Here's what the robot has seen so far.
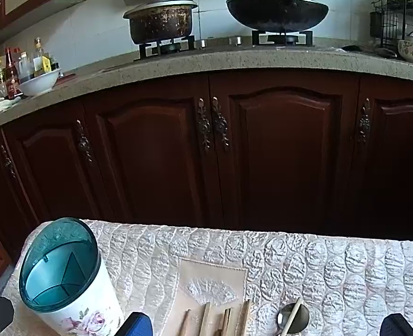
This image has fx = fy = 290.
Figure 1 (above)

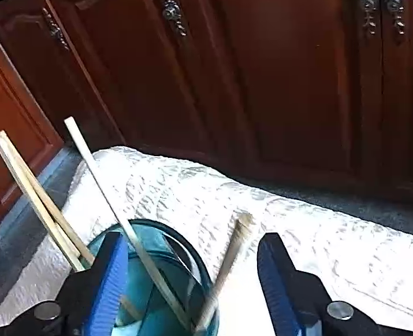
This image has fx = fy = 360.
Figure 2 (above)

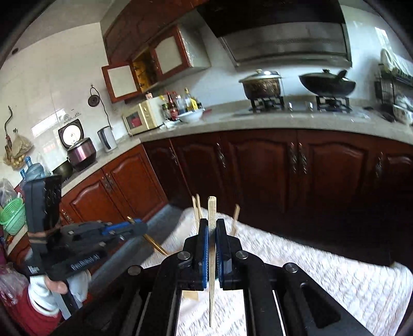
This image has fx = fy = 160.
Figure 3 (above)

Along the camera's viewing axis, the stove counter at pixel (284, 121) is 56 centimeters out.
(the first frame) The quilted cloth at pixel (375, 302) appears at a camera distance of 28 centimeters.
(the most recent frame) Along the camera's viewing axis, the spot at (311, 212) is 73 centimeters out.
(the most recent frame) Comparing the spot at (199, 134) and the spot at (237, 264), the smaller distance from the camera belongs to the spot at (237, 264).
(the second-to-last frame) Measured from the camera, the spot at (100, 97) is 105 centimeters away.
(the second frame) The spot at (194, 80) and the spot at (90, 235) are 53 centimeters apart.
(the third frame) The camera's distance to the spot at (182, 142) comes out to 99 centimeters.
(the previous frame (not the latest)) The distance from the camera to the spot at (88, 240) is 40 centimeters.
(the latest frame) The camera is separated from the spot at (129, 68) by 113 centimeters.
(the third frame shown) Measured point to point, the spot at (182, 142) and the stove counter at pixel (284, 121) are 64 centimeters apart.
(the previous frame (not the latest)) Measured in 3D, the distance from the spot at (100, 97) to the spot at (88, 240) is 74 centimeters.
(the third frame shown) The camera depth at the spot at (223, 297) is 33 centimeters.
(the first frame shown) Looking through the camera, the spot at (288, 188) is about 84 centimeters away.
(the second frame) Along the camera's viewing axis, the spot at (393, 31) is 53 centimeters out.
